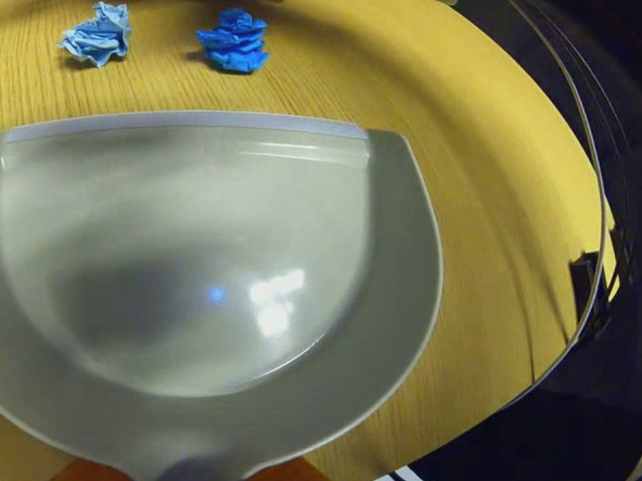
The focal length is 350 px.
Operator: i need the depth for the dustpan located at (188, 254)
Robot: About 126 mm.
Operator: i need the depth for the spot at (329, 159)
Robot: About 162 mm.
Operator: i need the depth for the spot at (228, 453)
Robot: About 88 mm.
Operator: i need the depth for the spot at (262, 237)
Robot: About 140 mm.
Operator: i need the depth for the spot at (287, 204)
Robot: About 148 mm.
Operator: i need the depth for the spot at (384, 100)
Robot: About 208 mm.
